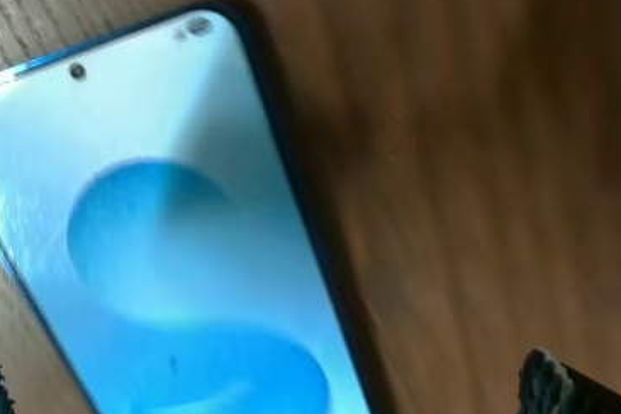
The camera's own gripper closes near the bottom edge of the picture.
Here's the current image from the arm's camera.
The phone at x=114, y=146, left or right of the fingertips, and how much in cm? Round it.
left: 3
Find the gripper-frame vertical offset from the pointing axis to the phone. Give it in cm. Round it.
up: 3
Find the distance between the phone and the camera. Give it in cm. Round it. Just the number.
13
